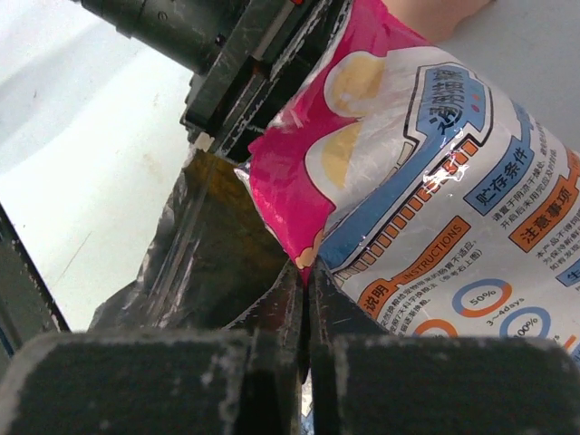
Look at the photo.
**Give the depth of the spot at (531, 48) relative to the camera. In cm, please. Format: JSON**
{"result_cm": 34.7}

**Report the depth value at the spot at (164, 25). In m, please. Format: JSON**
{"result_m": 0.160}

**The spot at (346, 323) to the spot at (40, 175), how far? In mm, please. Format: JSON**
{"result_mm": 452}

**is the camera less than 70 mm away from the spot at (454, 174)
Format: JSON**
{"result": false}

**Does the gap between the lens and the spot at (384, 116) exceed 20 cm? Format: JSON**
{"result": false}

